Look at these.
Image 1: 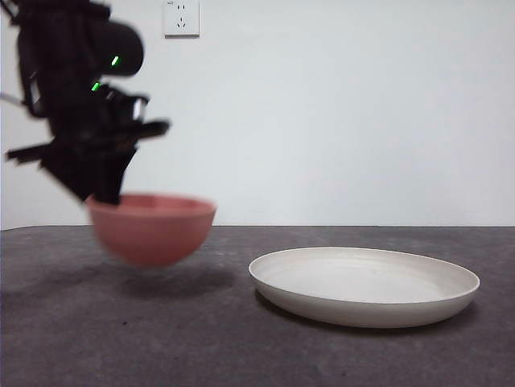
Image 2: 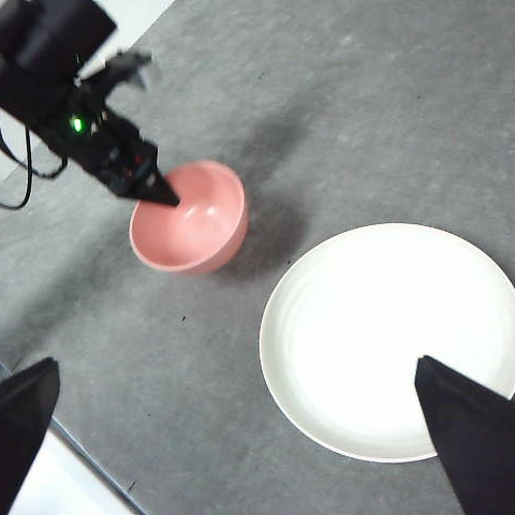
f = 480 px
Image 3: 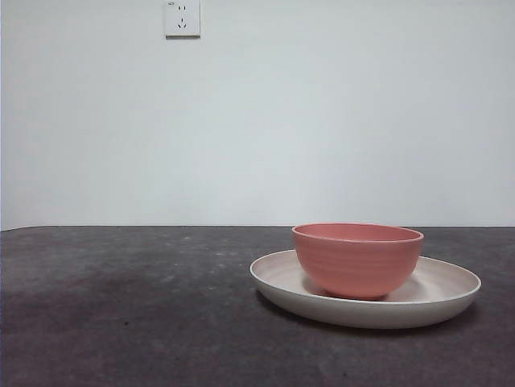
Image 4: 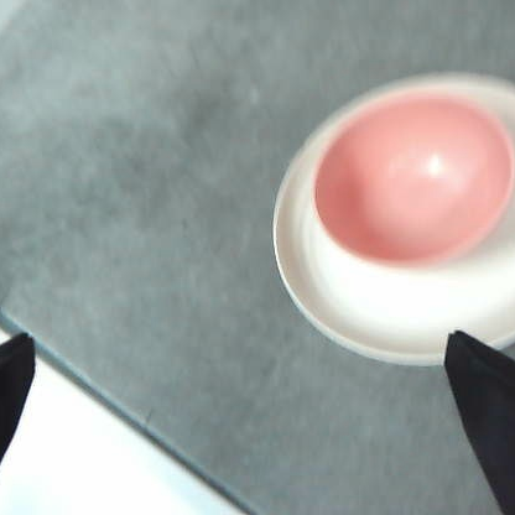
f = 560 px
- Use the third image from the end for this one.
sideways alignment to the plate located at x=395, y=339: 5.1 inches right
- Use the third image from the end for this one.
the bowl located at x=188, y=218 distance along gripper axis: 16.0 inches
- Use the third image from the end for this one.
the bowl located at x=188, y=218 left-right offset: 2.1 inches left
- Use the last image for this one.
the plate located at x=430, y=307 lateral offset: 4.7 inches right
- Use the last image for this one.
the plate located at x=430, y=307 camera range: 13.9 inches
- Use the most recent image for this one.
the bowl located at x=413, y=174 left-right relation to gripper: right
